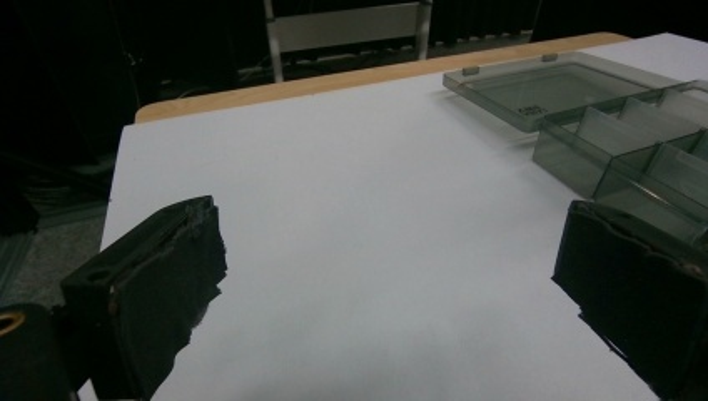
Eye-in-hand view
The depth of the point at x=358, y=321 exceeds that of the point at x=152, y=289 by 13.4 cm.
The depth of the point at x=132, y=111 exceeds that of the point at x=518, y=360 by 113.3 cm.
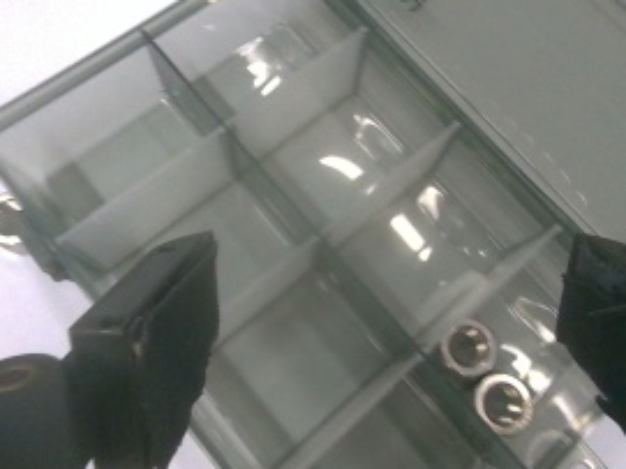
The depth of the point at x=1, y=58 exceeds that of the point at x=271, y=331 by 2.9 cm.
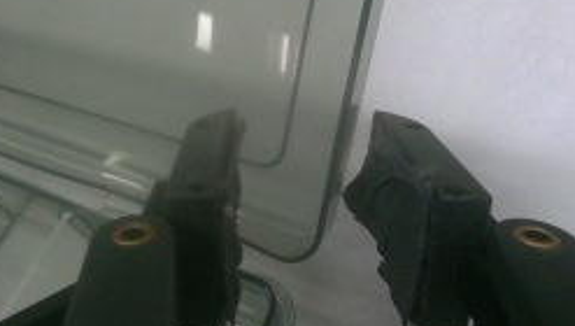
The depth of the point at x=387, y=64 exceeds that of the point at x=87, y=294 by 10.6 cm.
